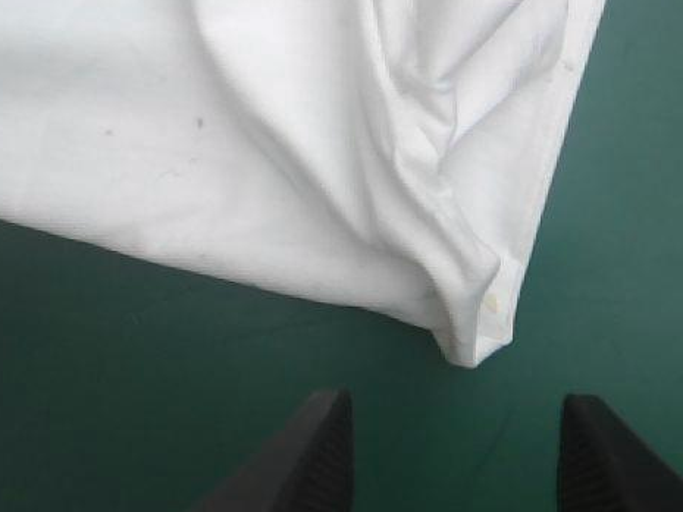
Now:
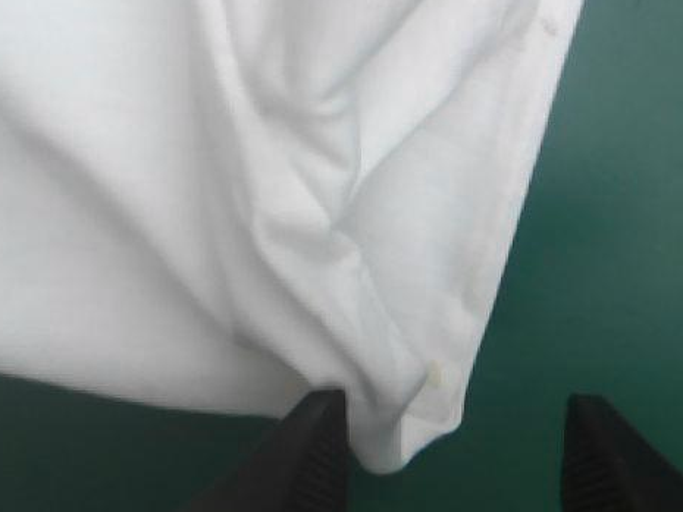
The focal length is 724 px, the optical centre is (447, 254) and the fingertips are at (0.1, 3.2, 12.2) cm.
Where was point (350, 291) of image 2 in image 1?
[449, 209]
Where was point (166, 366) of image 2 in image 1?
[329, 271]
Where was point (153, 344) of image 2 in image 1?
[320, 258]
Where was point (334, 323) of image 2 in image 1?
[442, 223]
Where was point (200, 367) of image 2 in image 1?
[350, 271]
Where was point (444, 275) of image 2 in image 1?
[496, 233]
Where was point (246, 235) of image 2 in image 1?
[389, 164]
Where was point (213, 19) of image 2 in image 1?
[373, 43]
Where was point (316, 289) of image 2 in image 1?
[430, 201]
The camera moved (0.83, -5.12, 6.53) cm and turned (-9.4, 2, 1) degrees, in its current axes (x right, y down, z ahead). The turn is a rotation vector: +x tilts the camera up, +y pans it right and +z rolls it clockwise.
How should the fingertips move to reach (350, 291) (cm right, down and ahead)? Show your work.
Match in image 1: (449, 209)
Lens distortion: small
Corrected for the turn = (449, 209) rotated by (9.4, -2, -1) degrees = (422, 88)
Disparity in y = 88 - 291 = -203 px
Pixels from centre = 88 - 254 = -166 px
Depth = (focal length * move down - pixels from centre * move ahead) / disparity = (724 * (-5.12) - (-166) * 6.53) / (-203) = (-3706.88 - (-1083.98)) / (-203) = -2622.9 / (-203) = 12.9 cm
Right of the camera = (x - centre x) * depth / focal length = (350 - 447) * 12.9 / 724 = -1.7 cm
Down from the camera = (y - centre y) * depth / focal length = (291 - 254) * 12.9 / 724 = 0.7 cm
From the fingertips = (right, down, depth) - fingertips = (-1.7, 0.7, 12.9) - (0.1, 3.2, 12.2) = (-1.8, -2.5, 0.7) cm
Between the fingers? no
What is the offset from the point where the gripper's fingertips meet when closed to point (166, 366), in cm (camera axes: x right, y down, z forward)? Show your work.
Match in image 1: (329, 271)
Lens distortion: small
Corrected for the turn = (329, 271) rotated by (9.4, -2, -1) degrees = (301, 154)
Disparity in y = 154 - 366 = -212 px
Pixels from centre = 154 - 254 = -100 px
Depth = (focal length * move down - pixels from centre * move ahead) / disparity = (724 * (-5.12) - (-100) * 6.53) / (-212) = (-3706.88 - (-653)) / (-212) = -3053.88 / (-212) = 14.4 cm
Right of the camera = (x - centre x) * depth / focal length = (166 - 447) * 14.4 / 724 = -5.6 cm
Down from the camera = (y - centre y) * depth / focal length = (366 - 254) * 14.4 / 724 = 2.2 cm
From the fingertips = (right, down, depth) - fingertips = (-5.6, 2.2, 14.4) - (0.1, 3.2, 12.2) = (-5.7, -1.0, 2.2) cm
Between the fingers? no
